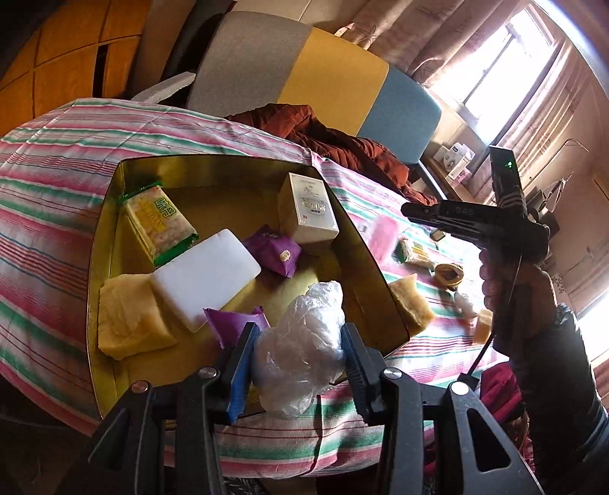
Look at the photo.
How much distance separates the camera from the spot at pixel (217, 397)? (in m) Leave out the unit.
0.067
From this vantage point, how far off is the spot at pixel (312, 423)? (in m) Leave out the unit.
0.180
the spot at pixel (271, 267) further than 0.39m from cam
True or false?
false
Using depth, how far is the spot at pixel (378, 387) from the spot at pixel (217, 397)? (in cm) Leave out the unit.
5.5
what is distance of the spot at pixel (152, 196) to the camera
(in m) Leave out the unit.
0.226
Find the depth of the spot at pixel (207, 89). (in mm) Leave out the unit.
715
